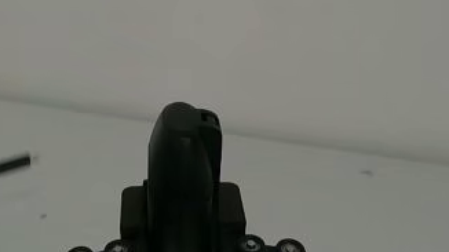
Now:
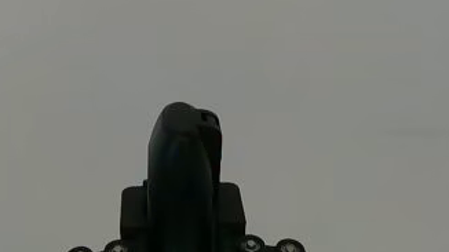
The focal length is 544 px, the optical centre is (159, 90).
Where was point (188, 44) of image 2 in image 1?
out of view
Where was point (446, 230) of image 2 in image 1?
[293, 77]
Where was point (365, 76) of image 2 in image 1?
out of view
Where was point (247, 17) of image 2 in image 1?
out of view
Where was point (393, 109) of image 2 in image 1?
out of view
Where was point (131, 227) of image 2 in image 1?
on the gripper
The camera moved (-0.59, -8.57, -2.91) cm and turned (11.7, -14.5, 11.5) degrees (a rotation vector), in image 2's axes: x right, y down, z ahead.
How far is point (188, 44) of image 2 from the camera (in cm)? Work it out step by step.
In image 1: out of view, so can't triangulate
Estimated depth: about 55.7 cm
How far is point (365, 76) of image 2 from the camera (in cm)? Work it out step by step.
In image 1: out of view, so can't triangulate
Estimated depth: about 50.8 cm
